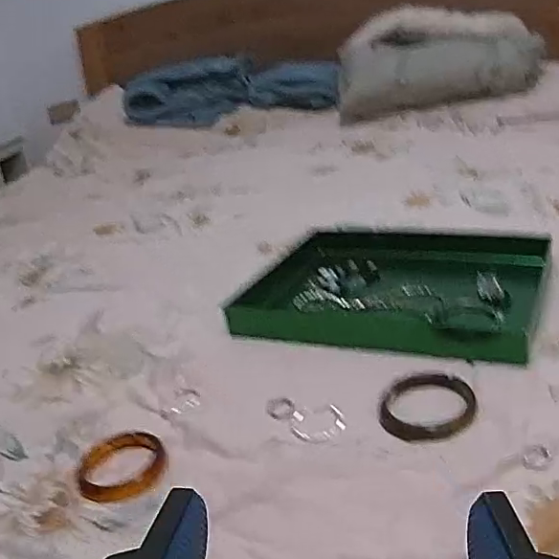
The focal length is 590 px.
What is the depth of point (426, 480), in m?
0.386
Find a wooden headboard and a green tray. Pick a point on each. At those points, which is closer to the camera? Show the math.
Wooden headboard: pixel (304, 11), depth ≈ 175.8 cm
Green tray: pixel (443, 262), depth ≈ 68.3 cm
Depths: 68.3 < 175.8
Answer: green tray
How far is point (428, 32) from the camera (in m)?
1.431
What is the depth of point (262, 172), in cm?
118.3
